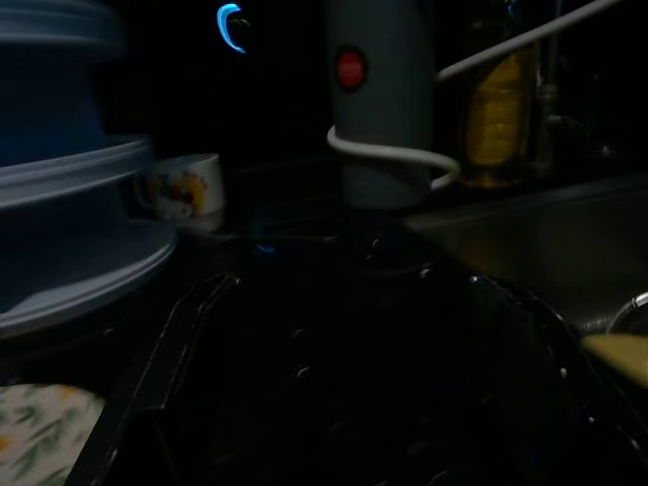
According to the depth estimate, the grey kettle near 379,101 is 41.8 cm from the camera.
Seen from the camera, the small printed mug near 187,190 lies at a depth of 42.9 cm.
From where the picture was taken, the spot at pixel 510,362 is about 8.2 cm away.
